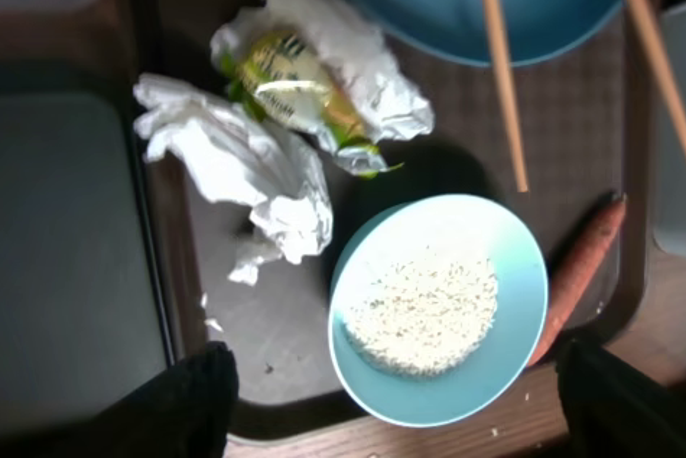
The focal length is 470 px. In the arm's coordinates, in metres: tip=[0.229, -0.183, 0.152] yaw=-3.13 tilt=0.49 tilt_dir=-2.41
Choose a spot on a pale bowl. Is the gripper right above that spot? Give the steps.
Pale bowl: pixel (436, 305)
Spot straight below the gripper: (284, 234)
Offset right in the picture ≈ 0.086 m
Offset up in the picture ≈ -0.051 m
Picture right, in the arm's axes = (cos(yaw), sin(yaw)) = (cos(-3.13), sin(-3.13)) = (-1.000, -0.012)
Picture up, in the arm's axes = (-sin(yaw), cos(yaw)) = (0.012, -1.000)
Move = offset right · picture right + offset up · picture up = 0.086 · (-1.000, -0.012) + (-0.051) · (0.012, -1.000) = (-0.087, 0.050) m
Goal = tip + move = (0.229, -0.183) + (-0.087, 0.050) = (0.142, -0.133) m
Distance to move = √((-0.087)² + 0.050²) = 0.100 m
Lined up (within 0.02 m)? 0.100 ≥ 0.02, so no
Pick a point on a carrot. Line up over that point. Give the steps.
Carrot: pixel (585, 278)
Spot straight below the gripper: (284, 234)
Offset right in the picture ≈ 0.186 m
Offset up in the picture ≈ -0.043 m
Picture right, in the arm's axes = (cos(yaw), sin(yaw)) = (cos(-3.13), sin(-3.13)) = (-1.000, -0.012)
Picture up, in the arm's axes = (-sin(yaw), cos(yaw)) = (0.012, -1.000)
Move = offset right · picture right + offset up · picture up = 0.186 · (-1.000, -0.012) + (-0.043) · (0.012, -1.000) = (-0.187, 0.041) m
Goal = tip + move = (0.229, -0.183) + (-0.187, 0.041) = (0.042, -0.142) m
Distance to move = √((-0.187)² + 0.041²) = 0.191 m
Lined up already (within 0.02 m)? 0.191 ≥ 0.02, so no
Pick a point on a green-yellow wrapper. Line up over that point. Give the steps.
Green-yellow wrapper: pixel (295, 83)
Spot straight below the gripper: (284, 234)
Offset right in the picture ≈ 0.004 m
Offset up in the picture ≈ 0.066 m
Picture right, in the arm's axes = (cos(yaw), sin(yaw)) = (cos(-3.13), sin(-3.13)) = (-1.000, -0.012)
Picture up, in the arm's axes = (-sin(yaw), cos(yaw)) = (0.012, -1.000)
Move = offset right · picture right + offset up · picture up = 0.004 · (-1.000, -0.012) + 0.066 · (0.012, -1.000) = (-0.003, -0.066) m
Goal = tip + move = (0.229, -0.183) + (-0.003, -0.066) = (0.226, -0.249) m
Distance to move = √((-0.003)² + (-0.066)²) = 0.066 m
Lined up already (within 0.02 m)? 0.066 ≥ 0.02, so no
